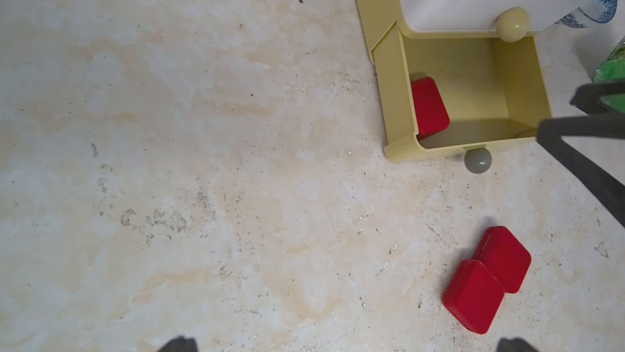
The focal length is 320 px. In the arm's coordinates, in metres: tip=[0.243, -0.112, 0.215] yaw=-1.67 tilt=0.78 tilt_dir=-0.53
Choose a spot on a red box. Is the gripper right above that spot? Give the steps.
Red box: pixel (501, 252)
Spot straight below the gripper: (245, 276)
Offset right in the image ≈ 0.270 m
Offset up in the image ≈ 0.017 m
Image right, in the arm's axes = (cos(yaw), sin(yaw)) = (cos(-1.67), sin(-1.67)) = (-0.099, -0.995)
Image up, in the arm's axes = (-sin(yaw), cos(yaw)) = (0.995, -0.099)
Move = offset right * image right + offset up * image up = 0.270 * (-0.099, -0.995) + 0.017 * (0.995, -0.099) = (-0.010, -0.270) m
Target = tip + move = (0.243, -0.112) + (-0.010, -0.270) = (0.233, -0.382) m
Length of the move = sqrt((-0.010)^2 + (-0.270)^2) = 0.270 m
Lined up (within 0.02 m)? 0.270 >= 0.02, so no
